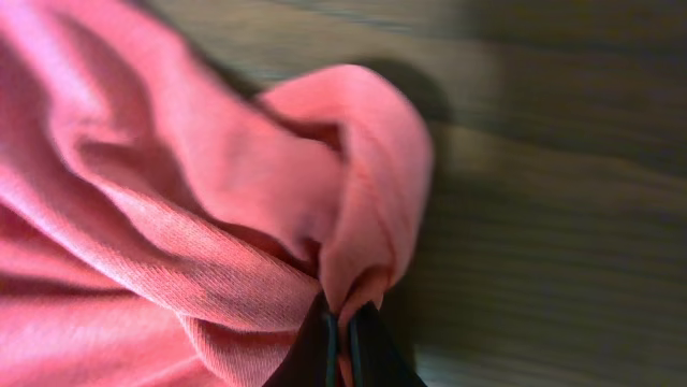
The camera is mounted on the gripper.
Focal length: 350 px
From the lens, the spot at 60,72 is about 11.3 cm away.
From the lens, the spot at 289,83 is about 10.6 cm away.
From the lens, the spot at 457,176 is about 10.4 cm away.
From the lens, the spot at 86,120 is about 11.2 cm away.
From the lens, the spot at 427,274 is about 10.5 cm away.
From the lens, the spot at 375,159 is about 10.0 cm away.
